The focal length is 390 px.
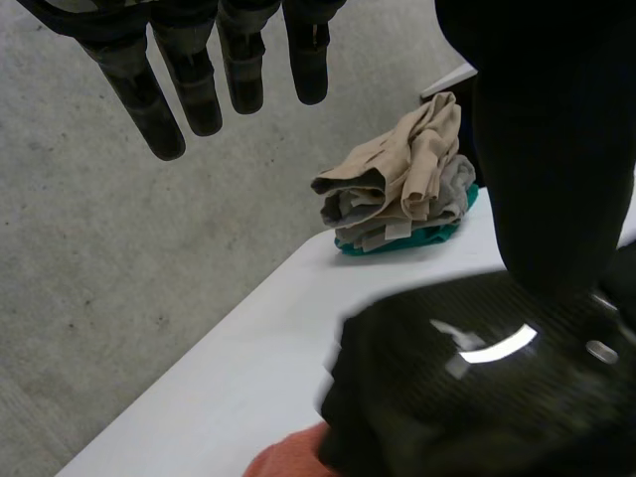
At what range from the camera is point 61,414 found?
0.538 m

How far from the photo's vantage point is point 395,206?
1.882 ft

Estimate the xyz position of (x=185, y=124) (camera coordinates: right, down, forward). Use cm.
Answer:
(-26.3, -23.0, 76.4)

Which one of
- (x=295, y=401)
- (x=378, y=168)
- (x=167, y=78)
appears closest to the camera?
(x=295, y=401)

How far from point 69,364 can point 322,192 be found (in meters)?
0.455

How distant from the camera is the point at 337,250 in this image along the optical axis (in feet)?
2.583

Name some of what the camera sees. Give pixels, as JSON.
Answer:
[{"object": "towel", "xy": [288, 462]}]

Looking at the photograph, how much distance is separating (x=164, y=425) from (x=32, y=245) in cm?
31.4

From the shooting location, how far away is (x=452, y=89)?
1.627m

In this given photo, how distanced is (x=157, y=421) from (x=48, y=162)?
0.410m

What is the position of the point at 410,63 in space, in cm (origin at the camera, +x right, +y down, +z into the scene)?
(38.8, -75.6, 164.0)

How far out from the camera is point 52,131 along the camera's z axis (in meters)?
0.589

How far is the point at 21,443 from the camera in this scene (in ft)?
1.645

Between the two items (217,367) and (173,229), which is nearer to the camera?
(217,367)

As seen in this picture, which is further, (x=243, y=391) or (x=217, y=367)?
(x=217, y=367)

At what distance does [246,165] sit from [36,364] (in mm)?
531

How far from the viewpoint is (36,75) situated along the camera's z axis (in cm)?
58.6

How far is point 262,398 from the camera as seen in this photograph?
44.2 cm
